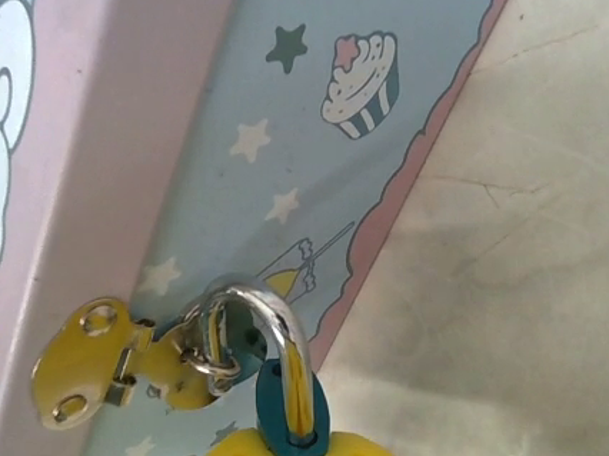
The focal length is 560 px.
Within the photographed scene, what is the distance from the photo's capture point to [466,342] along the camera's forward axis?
0.356 feet

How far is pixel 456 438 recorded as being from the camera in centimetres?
10.9

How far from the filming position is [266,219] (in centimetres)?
9.0

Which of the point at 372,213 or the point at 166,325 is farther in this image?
the point at 372,213

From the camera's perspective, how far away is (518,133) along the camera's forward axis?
0.343 feet

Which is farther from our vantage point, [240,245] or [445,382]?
[445,382]

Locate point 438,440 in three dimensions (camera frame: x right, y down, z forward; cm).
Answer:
(2.7, 4.3, 11.1)

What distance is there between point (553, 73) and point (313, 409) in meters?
0.07

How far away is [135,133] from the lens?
0.218 ft

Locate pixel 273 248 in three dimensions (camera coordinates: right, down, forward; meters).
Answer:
(-0.005, 0.003, 0.095)

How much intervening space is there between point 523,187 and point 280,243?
1.79 inches

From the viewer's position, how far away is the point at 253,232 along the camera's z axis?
9.0cm

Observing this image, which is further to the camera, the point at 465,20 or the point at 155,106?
the point at 465,20

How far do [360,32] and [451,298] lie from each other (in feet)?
0.18

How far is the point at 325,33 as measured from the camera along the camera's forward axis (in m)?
0.08

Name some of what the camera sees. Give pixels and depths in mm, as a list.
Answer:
- yellow hasp [110, 369]: 80 mm
- tiny teal padlock [292, 423]: 83 mm
- light-blue cartoon tin [315, 129]: 87 mm

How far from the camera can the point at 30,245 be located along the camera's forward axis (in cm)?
6.7

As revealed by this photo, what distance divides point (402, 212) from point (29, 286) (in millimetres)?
76
